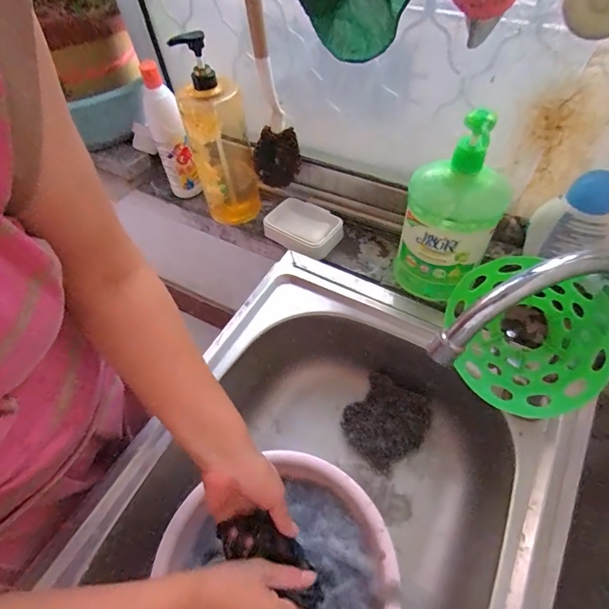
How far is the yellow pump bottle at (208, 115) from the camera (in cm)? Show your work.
Edge pixels: (191, 31), (244, 223)
Actual span: about 32.3 cm
Span in the image = sqrt((244 - 191)^2 + (223 - 31)^2) = 199 px
Focal length: about 410 px
Distance from the camera = focal length * actual span / span in the image = 410 * 32.3 / 199 = 66.5 cm
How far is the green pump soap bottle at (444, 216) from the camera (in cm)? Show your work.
Edge pixels: (494, 112), (404, 291)
Actual span: about 26.1 cm
Span in the image = sqrt((494 - 404)^2 + (291 - 112)^2) = 200 px
Distance from the camera = focal length * actual span / span in the image = 410 * 26.1 / 200 = 53.5 cm
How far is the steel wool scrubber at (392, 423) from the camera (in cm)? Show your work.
Edge pixels: (423, 394), (369, 466)
Actual span: about 14.1 cm
Span in the image = sqrt((423 - 369)^2 + (466 - 394)^2) = 90 px
Distance from the camera = focal length * actual span / span in the image = 410 * 14.1 / 90 = 64.2 cm
